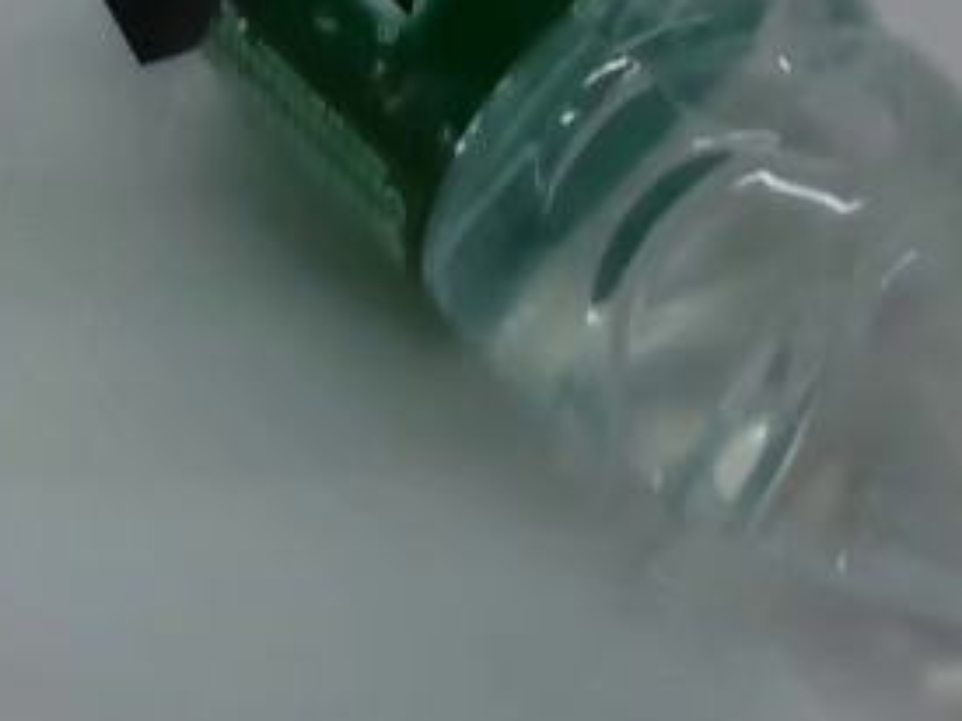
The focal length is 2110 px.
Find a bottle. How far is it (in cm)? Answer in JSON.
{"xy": [718, 225], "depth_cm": 21.9}
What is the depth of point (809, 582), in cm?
25.3
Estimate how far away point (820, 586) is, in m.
0.253
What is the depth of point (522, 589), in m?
0.249
